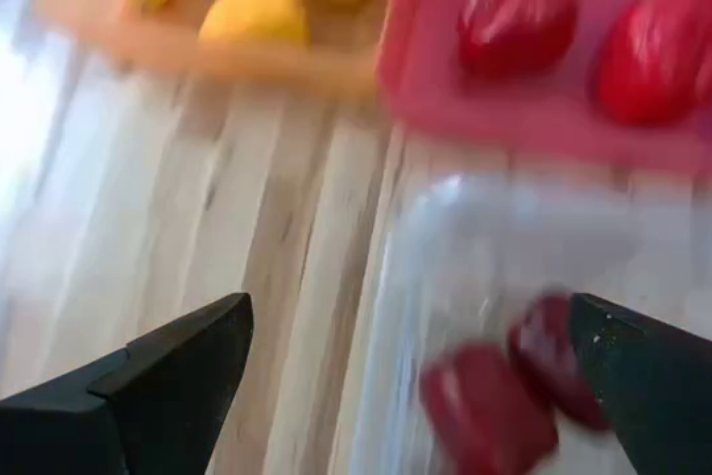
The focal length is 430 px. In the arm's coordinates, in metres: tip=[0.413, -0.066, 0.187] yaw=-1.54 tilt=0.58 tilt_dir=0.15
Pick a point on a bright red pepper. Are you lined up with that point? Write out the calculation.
Bright red pepper: pixel (673, 46)
Going straight down, the gripper lands at: (413, 329)
Gap right in the picture: about 0.160 m
Gap up in the picture: about 0.164 m
Picture right, in the arm's axes = (cos(yaw), sin(yaw)) = (cos(-1.54), sin(-1.54)) = (0.031, -1.000)
Picture up, in the arm's axes = (-sin(yaw), cos(yaw)) = (1.000, 0.031)
Move = gap right * picture right + gap up * picture up = 0.160 * (0.031, -1.000) + 0.164 * (1.000, 0.031) = (0.169, -0.155) m
Goal = tip + move = (0.413, -0.066) + (0.169, -0.155) = (0.582, -0.221) m
Distance to move = sqrt(0.169^2 + (-0.155)^2) = 0.229 m
Lined up (within 0.02 m)? 0.229 >= 0.02, so no
